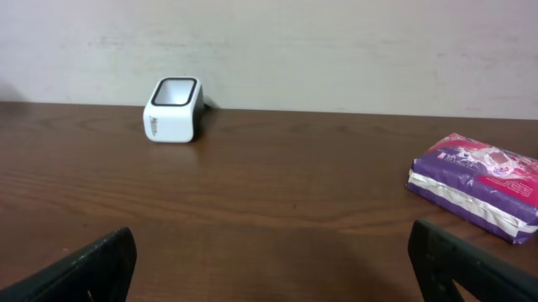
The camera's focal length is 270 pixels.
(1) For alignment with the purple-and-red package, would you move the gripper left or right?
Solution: With the gripper as reference, the purple-and-red package sits to the right.
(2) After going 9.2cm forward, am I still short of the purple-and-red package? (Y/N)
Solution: Y
